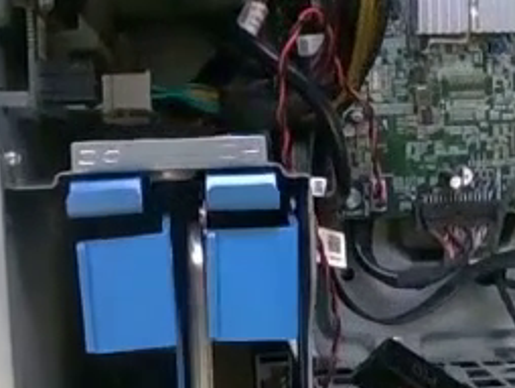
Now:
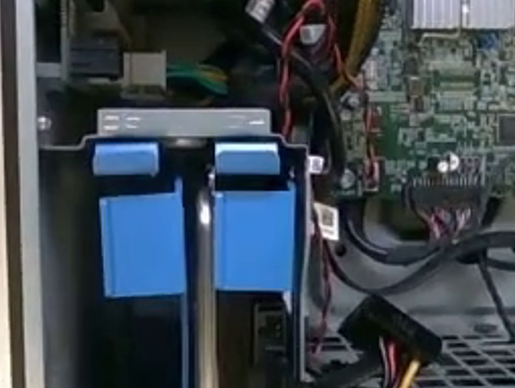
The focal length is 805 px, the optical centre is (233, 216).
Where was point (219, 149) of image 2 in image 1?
[211, 182]
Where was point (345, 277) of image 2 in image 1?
[355, 306]
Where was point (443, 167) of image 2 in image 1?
[455, 182]
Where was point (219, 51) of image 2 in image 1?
[210, 67]
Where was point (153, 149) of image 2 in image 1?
[135, 184]
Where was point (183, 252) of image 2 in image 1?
[173, 297]
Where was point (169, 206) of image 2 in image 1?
[155, 248]
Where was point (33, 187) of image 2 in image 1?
out of view
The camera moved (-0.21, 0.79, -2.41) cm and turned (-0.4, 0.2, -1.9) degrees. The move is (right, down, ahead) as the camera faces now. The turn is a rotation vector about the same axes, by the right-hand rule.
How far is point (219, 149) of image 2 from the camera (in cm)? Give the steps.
Same point in image 1: (211, 182)
Lens distortion: small
Without the rotation = (211, 182) rotated by (0.4, -0.2, 1.9) degrees = (209, 176)
Disparity in y = 176 − 149 = 27 px
Pixels from centre = 176 − 216 = -40 px
Depth = (focal length × move down − pixels from centre × move ahead) ÷ disparity = (805 × 0.79 − (-40) × (-2.41)) ÷ 27 = (635.95 − 96.4) ÷ 27 = 539.55 ÷ 27 = 20.0 cm
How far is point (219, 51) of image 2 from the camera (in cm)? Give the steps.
Same point in image 1: (210, 67)
Lens distortion: small
Without the rotation = (210, 67) rotated by (0.4, -0.2, 1.9) degrees = (212, 60)
Disparity in y = 60 − 51 = 9 px, too small to triangulate
Depth ≈ 33.7 cm
